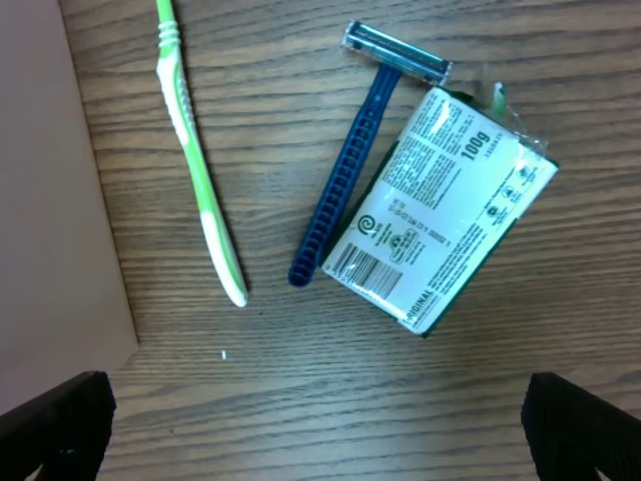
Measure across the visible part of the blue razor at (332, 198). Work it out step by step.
Real size ≈ 11.3 cm
Edges: (295, 284), (402, 41)
Size in pixels = √((402 − 295)² + (284 − 41)²) = 266 px
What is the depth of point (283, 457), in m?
0.24
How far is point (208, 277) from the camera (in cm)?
21.7
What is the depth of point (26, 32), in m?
0.17
